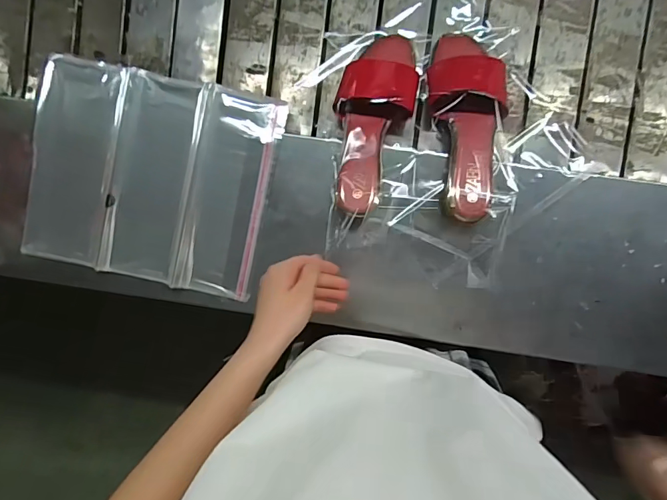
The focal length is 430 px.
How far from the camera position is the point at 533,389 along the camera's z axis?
44.97 inches

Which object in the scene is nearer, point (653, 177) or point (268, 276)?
point (268, 276)

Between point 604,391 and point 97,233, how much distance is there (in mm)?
1168

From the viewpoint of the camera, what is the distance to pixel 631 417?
3.677 feet

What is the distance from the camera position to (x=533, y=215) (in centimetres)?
52.2

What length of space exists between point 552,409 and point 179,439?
1.067 metres

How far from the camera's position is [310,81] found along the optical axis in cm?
55.9

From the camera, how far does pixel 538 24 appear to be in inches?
21.28

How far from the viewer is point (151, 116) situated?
0.542 m

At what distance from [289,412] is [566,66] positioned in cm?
53.5

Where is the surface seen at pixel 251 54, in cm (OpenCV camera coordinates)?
(-10.8, -25.8, 56.3)

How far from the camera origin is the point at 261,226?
1.830 feet

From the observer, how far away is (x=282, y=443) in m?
0.287

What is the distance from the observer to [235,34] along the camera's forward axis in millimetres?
562

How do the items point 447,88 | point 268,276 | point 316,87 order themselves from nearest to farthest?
1. point 268,276
2. point 447,88
3. point 316,87

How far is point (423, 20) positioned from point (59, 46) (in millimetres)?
484

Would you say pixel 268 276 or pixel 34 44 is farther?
pixel 34 44

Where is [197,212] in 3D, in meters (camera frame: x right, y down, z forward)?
(-0.176, -0.048, 0.548)

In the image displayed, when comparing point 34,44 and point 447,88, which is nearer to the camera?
point 447,88

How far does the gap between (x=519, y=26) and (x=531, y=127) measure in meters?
0.131

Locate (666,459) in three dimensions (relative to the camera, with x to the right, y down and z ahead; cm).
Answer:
(34.6, 21.8, 44.2)

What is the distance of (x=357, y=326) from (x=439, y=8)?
16.73 inches

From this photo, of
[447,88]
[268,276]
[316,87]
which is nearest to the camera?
[268,276]
